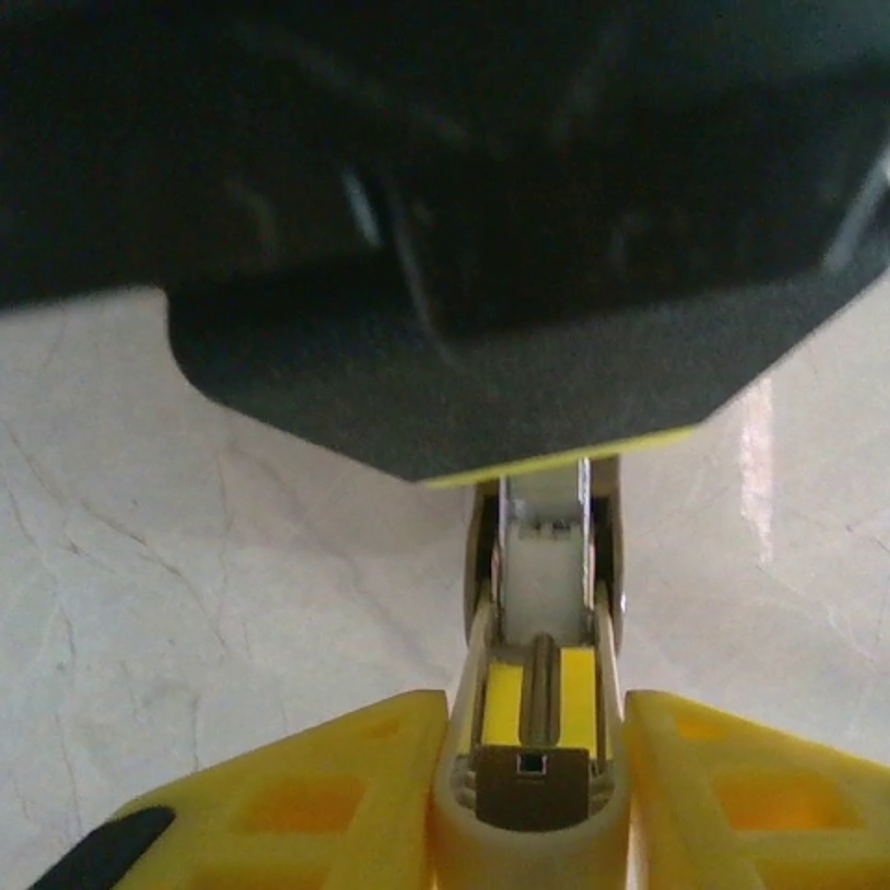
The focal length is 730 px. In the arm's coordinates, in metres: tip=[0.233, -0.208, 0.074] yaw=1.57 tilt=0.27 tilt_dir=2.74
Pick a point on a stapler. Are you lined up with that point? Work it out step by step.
Stapler: at (538, 731)
Spot straight below the gripper: (537, 722)
Gap right in the picture ≈ 0.000 m
Gap up in the picture ≈ -0.001 m
Picture right, in the arm's axes = (cos(yaw), sin(yaw)) = (cos(1.57), sin(1.57)) = (0.001, 1.000)
Picture up, in the arm's axes = (-sin(yaw), cos(yaw)) = (-1.000, 0.001)
Move = gap right * picture right + gap up * picture up = 0.000 * (0.001, 1.000) + (-0.001) * (-1.000, 0.001) = (0.001, 0.000) m
Target = tip + move = (0.233, -0.208) + (0.001, 0.000) = (0.234, -0.208) m
Length of the move = sqrt(0.001^2 + 0.000^2) = 0.001 m
Lined up (within 0.02 m)? 0.001 < 0.02, so yes
